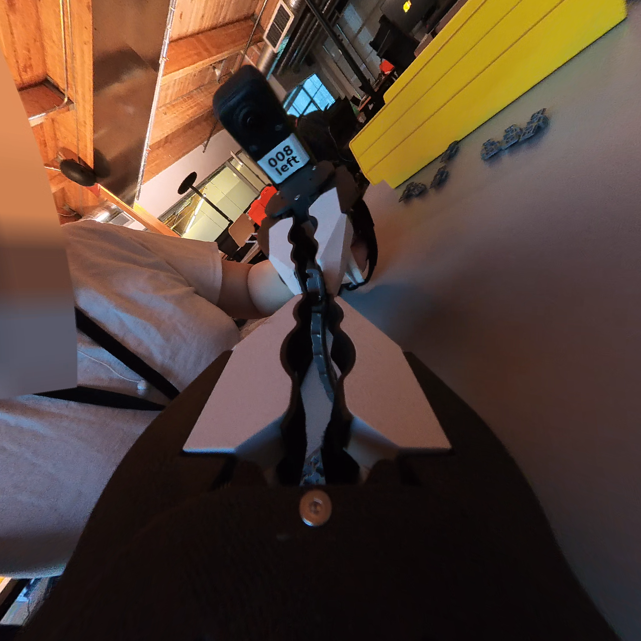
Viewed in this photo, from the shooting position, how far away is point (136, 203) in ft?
14.758

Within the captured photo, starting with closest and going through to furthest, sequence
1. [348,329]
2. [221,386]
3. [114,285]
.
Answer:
[221,386] → [348,329] → [114,285]

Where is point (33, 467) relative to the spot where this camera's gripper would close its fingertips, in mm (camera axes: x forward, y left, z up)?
(90, 257, -146)

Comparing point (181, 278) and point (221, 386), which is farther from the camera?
point (181, 278)

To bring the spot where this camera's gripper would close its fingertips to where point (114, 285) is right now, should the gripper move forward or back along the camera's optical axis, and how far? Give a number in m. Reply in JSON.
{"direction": "forward", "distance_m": 0.173}

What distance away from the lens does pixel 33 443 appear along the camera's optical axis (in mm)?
246

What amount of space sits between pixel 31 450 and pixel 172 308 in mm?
183

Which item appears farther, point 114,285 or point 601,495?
point 114,285

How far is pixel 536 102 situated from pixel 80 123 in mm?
4856

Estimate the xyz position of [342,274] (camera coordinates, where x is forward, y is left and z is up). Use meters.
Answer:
(0.166, -0.013, 0.028)

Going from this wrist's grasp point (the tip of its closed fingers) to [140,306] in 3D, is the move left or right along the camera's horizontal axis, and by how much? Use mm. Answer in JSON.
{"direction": "left", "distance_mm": 220}

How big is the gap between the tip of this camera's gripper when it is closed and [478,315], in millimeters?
99

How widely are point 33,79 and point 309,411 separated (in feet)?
15.886

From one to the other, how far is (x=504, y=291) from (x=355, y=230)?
4.52 inches

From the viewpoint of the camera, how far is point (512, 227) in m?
0.189

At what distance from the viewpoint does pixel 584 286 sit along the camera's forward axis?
12.9 cm

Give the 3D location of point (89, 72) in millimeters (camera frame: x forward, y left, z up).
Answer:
(2765, 2374, 2545)

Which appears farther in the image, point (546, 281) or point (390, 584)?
point (546, 281)

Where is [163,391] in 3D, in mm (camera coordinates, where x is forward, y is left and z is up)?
(309, 181, -81)

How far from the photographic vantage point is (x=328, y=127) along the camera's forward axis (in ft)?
8.972

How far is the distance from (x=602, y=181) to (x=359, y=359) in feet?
0.628

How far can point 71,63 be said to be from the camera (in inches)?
108.14

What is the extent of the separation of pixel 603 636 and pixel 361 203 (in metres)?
0.221

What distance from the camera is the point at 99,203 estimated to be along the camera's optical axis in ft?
14.232

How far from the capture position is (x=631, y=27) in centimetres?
23.3

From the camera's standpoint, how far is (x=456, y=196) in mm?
276

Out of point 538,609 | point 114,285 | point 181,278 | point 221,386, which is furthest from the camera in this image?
point 181,278
